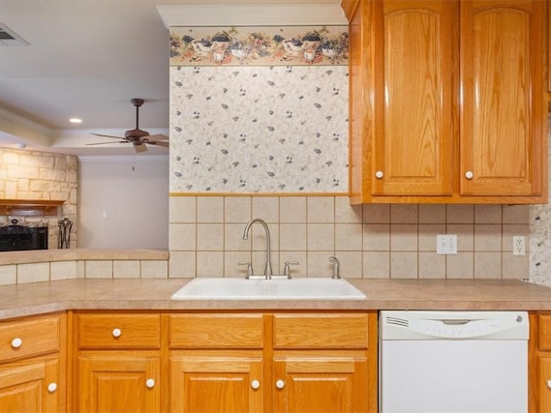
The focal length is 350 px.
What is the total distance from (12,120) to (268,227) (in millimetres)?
4415

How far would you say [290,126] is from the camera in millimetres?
2024

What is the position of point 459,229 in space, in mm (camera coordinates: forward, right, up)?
(2022, 1037, -131)

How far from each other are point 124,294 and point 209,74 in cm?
127

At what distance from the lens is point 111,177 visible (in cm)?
637

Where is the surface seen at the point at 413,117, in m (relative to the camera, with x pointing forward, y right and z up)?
(1.70, 0.66, 0.42)

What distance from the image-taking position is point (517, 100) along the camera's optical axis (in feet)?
5.57

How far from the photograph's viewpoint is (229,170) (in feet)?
6.63

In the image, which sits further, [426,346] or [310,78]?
[310,78]

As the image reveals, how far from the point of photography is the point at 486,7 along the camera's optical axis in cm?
170

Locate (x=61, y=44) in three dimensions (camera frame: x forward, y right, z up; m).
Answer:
(2.23, -1.37, 1.04)

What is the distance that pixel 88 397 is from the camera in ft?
4.65

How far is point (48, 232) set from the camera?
5724 millimetres

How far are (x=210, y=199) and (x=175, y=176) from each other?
0.24 meters

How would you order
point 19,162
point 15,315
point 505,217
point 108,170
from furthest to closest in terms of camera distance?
1. point 108,170
2. point 19,162
3. point 505,217
4. point 15,315

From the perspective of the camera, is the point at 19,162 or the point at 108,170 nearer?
the point at 19,162

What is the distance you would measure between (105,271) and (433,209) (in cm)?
188

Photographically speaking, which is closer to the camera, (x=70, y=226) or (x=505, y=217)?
(x=505, y=217)

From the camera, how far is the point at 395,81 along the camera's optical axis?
1701mm

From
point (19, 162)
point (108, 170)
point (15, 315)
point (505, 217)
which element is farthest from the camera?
point (108, 170)

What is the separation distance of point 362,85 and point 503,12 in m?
0.74

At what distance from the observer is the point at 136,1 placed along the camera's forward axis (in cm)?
185

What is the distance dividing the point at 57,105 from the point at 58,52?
92.7 inches
